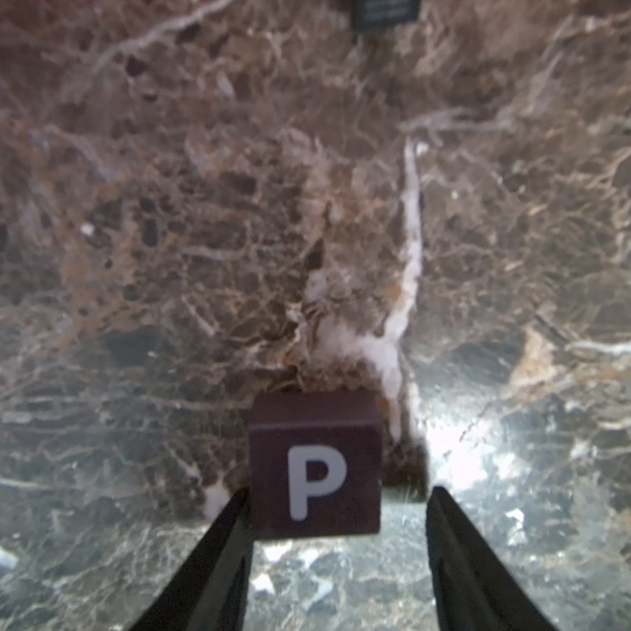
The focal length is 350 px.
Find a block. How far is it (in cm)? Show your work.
Location: (314, 432)
Edges: (249, 466), (381, 463)
Size in the image = sqrt((381 - 249)^2 + (466 - 463)^2) = 132 px
Real size: about 2.9 cm
Distance from the camera = focal length * real size / size in the image = 350 * 2.9 / 132 = 7.7 cm
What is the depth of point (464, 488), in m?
0.100
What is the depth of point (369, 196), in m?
0.080
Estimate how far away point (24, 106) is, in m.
0.071
